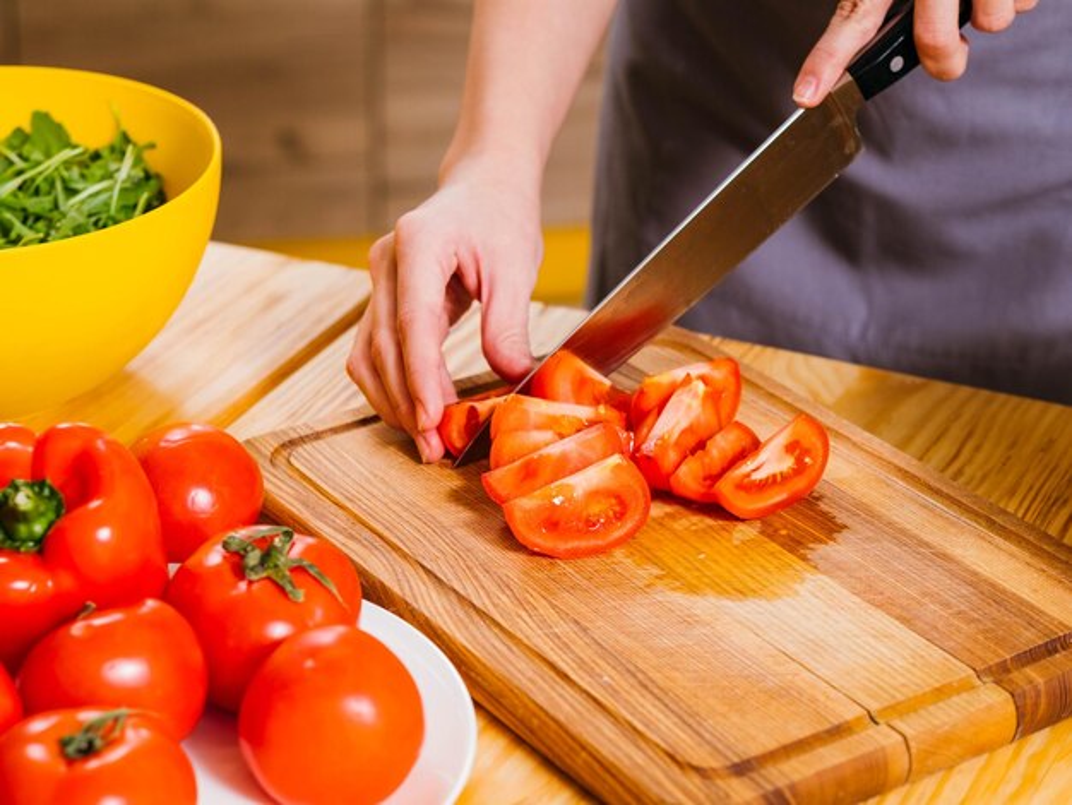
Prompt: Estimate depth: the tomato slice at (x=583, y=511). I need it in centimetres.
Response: 92.8

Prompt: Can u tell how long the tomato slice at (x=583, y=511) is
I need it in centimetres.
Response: 5.6

